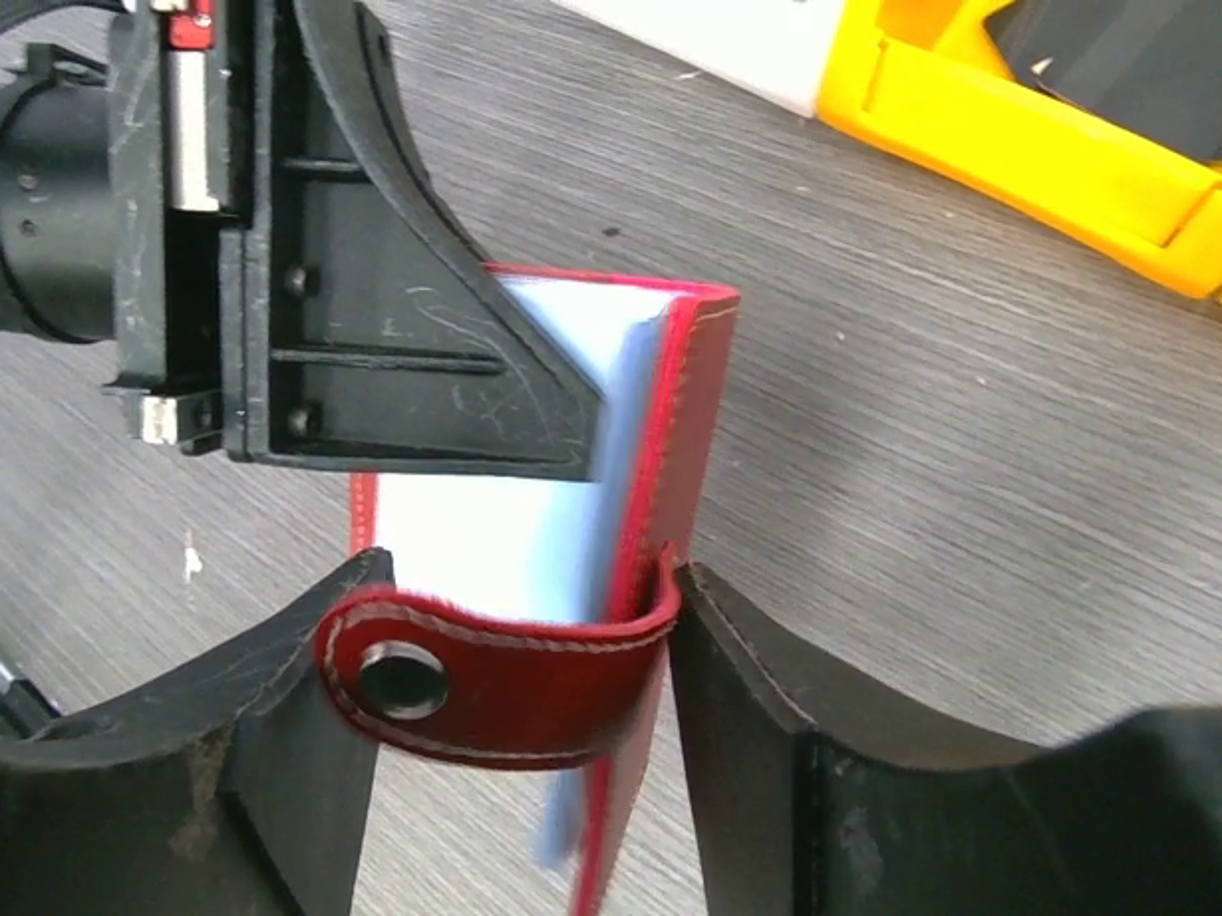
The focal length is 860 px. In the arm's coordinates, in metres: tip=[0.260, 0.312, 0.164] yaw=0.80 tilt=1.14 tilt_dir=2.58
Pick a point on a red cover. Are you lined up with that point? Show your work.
Red cover: at (563, 706)
Where the gripper would land if it went straight down: (724, 616)
Offset right in the picture ≈ 0.018 m (measured in the arm's xy plane; from this camera angle, the point appears left of the landing spot)
Offset up in the picture ≈ -0.020 m
Picture right, in the arm's axes = (cos(yaw), sin(yaw)) = (cos(0.80), sin(0.80)) = (0.697, 0.717)
Picture up, in the arm's axes = (-sin(yaw), cos(yaw)) = (-0.717, 0.697)
Move = offset right × picture right + offset up × picture up = 0.018 × (0.697, 0.717) + (-0.020) × (-0.717, 0.697) = (0.027, -0.001) m
New position = tip + move = (0.260, 0.312) + (0.027, -0.001) = (0.287, 0.311) m
Distance to move = √(0.027² + (-0.001)²) = 0.027 m
Lined up (within 0.02 m)? 0.027 ≥ 0.02, so no
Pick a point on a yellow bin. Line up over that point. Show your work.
Yellow bin: at (918, 94)
Where the gripper would land if it went straight down: (724, 616)
Offset right in the picture ≈ 0.073 m
Offset up in the picture ≈ 0.142 m
Picture right, in the arm's axes = (cos(yaw), sin(yaw)) = (cos(0.80), sin(0.80)) = (0.697, 0.717)
Picture up, in the arm's axes = (-sin(yaw), cos(yaw)) = (-0.717, 0.697)
Move = offset right × picture right + offset up × picture up = 0.073 × (0.697, 0.717) + 0.142 × (-0.717, 0.697) = (-0.051, 0.151) m
New position = tip + move = (0.260, 0.312) + (-0.051, 0.151) = (0.209, 0.463) m
Distance to move = √((-0.051)² + 0.151²) = 0.159 m
Lined up before the move (within 0.02 m)? 0.159 ≥ 0.02, so no
